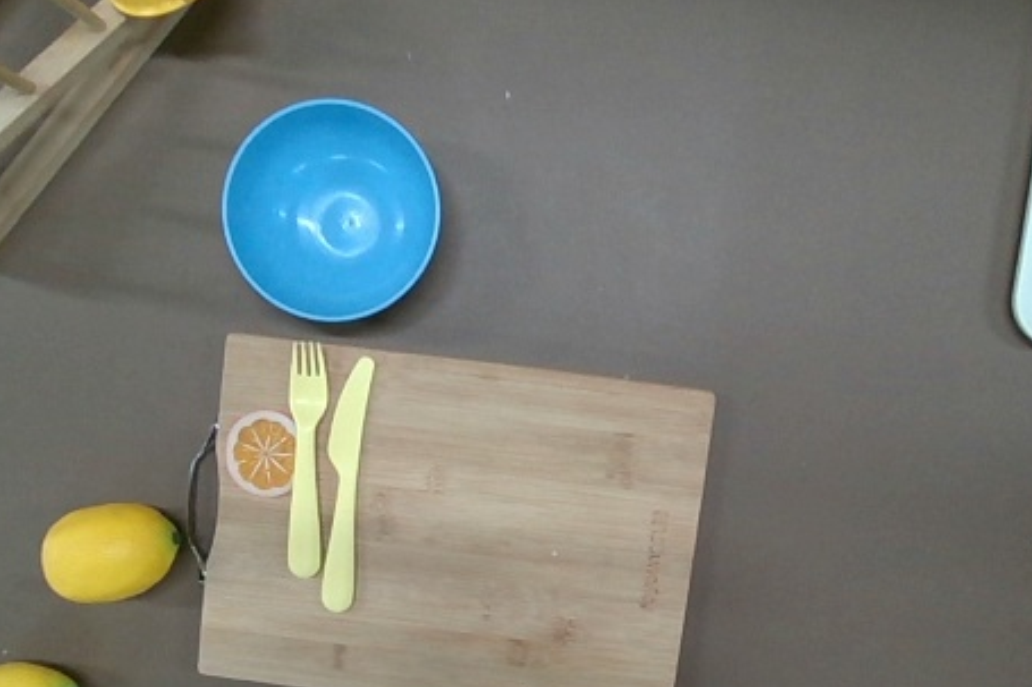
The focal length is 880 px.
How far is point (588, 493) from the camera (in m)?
0.588
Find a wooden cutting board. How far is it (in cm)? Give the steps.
Location: (527, 495)
Endpoints: (218, 504), (691, 561)
Size in the image = sqrt((691 - 218)^2 + (561 - 504)^2) = 476 px
True size: about 32.2 cm
Distance from the camera = focal length * true size / size in the image = 880 * 32.2 / 476 = 59.5 cm
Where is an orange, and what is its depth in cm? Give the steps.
Location: (259, 438)
Endpoints: (260, 411), (260, 495)
Size in the image = 495 - 411 = 84 px
True size: about 5.7 cm
Distance from the camera = focal length * true size / size in the image = 880 * 5.7 / 84 = 59.7 cm
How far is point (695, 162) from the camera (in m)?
0.583
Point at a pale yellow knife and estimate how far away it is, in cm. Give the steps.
Location: (345, 436)
Endpoints: (333, 611), (354, 365)
Size in the image = sqrt((354 - 333)^2 + (611 - 365)^2) = 247 px
True size: about 16.8 cm
Distance from the camera = focal length * true size / size in the image = 880 * 16.8 / 247 = 59.9 cm
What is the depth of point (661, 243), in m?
0.588
